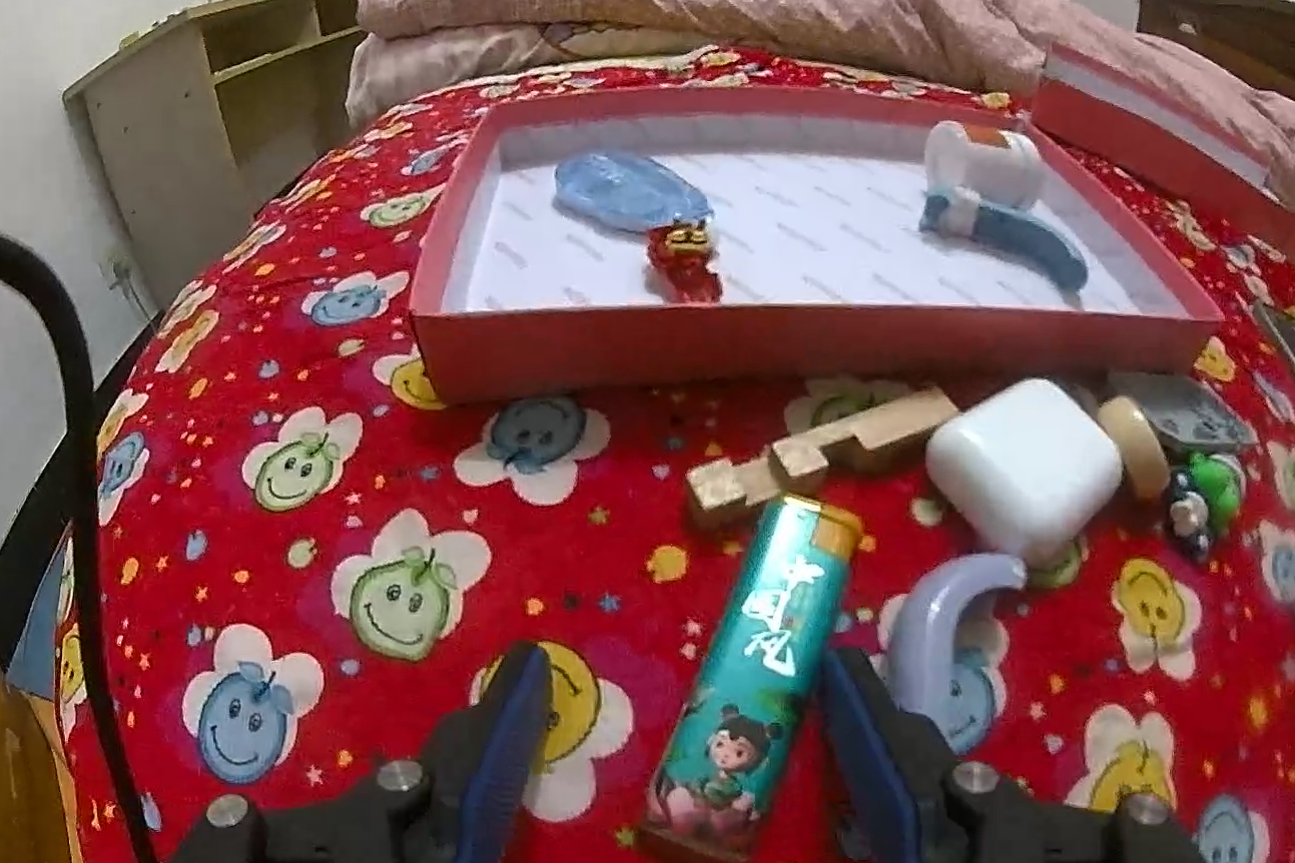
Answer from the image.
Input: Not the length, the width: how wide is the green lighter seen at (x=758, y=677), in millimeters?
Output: 22 mm.
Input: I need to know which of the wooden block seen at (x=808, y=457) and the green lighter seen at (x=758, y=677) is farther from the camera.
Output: The wooden block.
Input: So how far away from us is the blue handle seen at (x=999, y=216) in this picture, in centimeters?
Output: 21 cm.
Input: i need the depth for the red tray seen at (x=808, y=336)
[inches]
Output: 6 in.
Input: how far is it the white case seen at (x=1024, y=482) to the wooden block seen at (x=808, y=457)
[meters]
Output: 0.05 m.
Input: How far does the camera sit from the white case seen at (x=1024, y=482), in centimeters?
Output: 13 cm.
